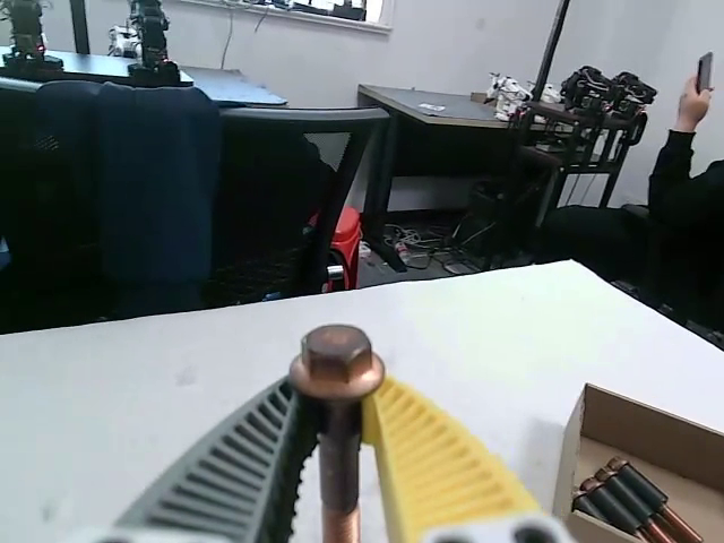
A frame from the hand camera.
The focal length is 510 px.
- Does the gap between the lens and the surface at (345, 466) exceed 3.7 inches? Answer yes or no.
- yes
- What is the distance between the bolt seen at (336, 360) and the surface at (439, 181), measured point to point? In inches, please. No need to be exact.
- Best guess: 109 inches.
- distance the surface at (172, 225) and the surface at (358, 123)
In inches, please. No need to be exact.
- They're about 13 inches apart.
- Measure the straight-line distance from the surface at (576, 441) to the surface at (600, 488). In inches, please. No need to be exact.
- They're about 2 inches apart.
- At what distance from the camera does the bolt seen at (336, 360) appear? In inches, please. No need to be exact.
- 4 inches.
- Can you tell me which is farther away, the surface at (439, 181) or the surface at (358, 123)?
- It's the surface at (439, 181).
